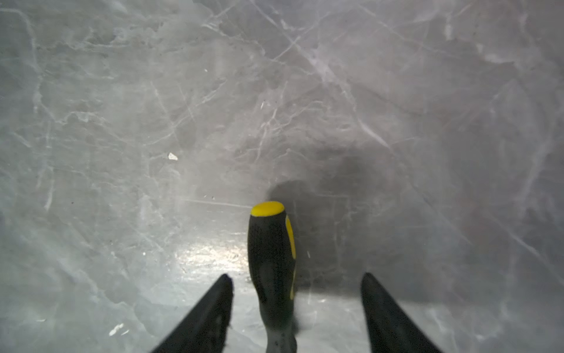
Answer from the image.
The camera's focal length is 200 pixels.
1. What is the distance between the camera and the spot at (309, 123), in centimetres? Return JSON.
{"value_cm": 11.2}
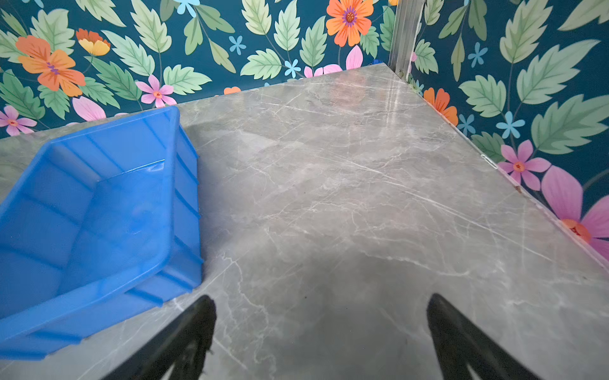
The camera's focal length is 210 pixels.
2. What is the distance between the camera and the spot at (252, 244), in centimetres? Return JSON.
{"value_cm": 19.8}
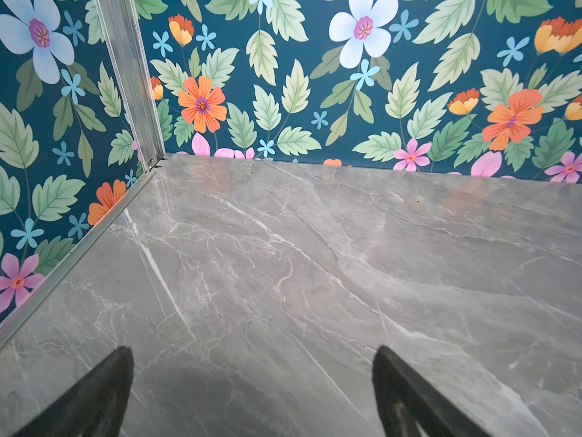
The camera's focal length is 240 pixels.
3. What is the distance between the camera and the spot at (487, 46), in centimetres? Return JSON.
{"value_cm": 37.9}
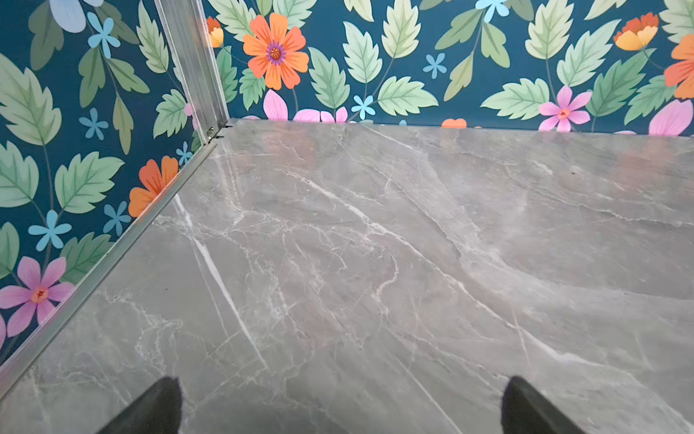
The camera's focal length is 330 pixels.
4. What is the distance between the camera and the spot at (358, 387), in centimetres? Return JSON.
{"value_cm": 19.0}
